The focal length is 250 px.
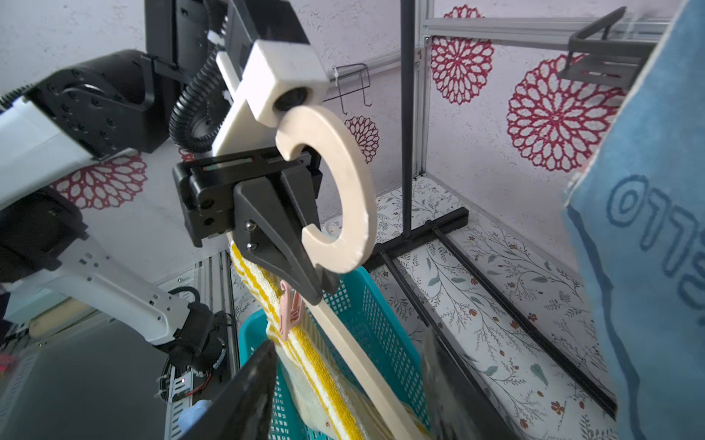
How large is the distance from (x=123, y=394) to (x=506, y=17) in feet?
3.53

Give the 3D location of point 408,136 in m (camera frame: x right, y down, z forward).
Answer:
(0.114, -0.142, 0.476)

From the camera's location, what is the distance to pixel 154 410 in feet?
1.58

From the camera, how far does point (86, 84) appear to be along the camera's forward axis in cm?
17.3

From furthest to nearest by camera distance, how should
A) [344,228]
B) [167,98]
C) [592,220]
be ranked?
[592,220]
[167,98]
[344,228]

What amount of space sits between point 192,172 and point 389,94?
717 mm

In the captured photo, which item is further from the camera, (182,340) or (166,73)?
(182,340)

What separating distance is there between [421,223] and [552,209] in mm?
304

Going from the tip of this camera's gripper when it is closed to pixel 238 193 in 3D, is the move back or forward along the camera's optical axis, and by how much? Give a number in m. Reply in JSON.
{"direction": "forward", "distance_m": 0.050}

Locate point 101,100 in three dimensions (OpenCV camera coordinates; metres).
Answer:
(-0.174, -0.075, 0.172)

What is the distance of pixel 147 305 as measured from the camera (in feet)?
1.26

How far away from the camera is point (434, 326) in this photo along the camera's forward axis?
0.49 meters

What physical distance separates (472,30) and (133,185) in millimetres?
859

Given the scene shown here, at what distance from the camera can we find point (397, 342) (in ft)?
1.36

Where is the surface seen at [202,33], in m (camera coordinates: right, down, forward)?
(-0.095, -0.110, 0.159)

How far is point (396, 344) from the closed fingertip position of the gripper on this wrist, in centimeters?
37.1

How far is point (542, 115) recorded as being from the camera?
51.0 centimetres

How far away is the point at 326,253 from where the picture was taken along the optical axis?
128 mm

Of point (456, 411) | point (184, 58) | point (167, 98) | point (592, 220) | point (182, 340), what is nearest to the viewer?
point (456, 411)

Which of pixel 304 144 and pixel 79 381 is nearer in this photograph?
pixel 304 144

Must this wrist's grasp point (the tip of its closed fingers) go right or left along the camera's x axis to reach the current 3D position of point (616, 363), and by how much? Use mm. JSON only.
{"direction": "right", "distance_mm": 220}

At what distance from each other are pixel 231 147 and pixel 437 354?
15.3cm

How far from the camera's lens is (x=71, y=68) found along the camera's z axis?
17.1cm

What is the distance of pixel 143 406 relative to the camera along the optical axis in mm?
491

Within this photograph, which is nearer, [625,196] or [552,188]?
[625,196]

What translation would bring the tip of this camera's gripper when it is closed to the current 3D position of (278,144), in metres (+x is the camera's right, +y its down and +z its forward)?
(-0.039, -0.086, 0.036)
